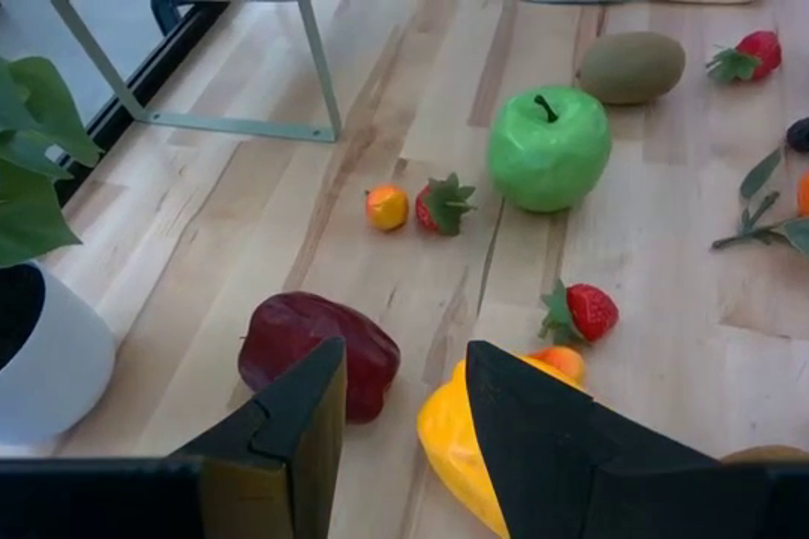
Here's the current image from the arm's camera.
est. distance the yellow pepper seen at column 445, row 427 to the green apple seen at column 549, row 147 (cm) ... 17
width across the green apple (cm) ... 7
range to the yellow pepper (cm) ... 21
